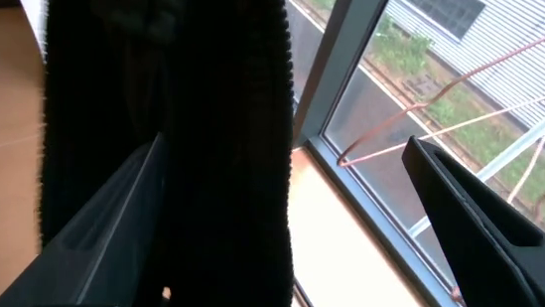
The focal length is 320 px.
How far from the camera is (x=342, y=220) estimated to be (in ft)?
4.523

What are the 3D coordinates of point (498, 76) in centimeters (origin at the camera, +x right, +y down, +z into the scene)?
(61.5, -21.0, 88.9)

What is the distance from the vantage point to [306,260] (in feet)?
4.136

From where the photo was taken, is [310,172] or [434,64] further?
[310,172]

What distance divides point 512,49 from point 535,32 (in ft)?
0.186

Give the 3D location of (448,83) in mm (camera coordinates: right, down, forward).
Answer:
(547, -216, 1018)

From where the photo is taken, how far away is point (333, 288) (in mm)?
1207

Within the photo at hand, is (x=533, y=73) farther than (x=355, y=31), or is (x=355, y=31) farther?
(x=355, y=31)

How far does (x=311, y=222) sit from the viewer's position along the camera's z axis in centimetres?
136.1

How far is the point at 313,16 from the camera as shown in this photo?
1.438 meters

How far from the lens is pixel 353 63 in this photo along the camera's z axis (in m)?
1.316

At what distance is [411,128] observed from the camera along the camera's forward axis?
46.51 inches

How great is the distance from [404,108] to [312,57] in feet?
1.708

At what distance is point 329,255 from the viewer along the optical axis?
4.198ft

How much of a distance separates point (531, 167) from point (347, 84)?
0.718 m

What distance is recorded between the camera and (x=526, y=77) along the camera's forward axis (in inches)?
32.89

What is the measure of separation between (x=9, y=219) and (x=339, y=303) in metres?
1.252

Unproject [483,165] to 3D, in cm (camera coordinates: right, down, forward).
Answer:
(64.5, 3.7, 99.1)

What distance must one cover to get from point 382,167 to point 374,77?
1.209 feet

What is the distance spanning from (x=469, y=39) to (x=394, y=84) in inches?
11.53

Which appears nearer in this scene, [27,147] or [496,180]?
[496,180]
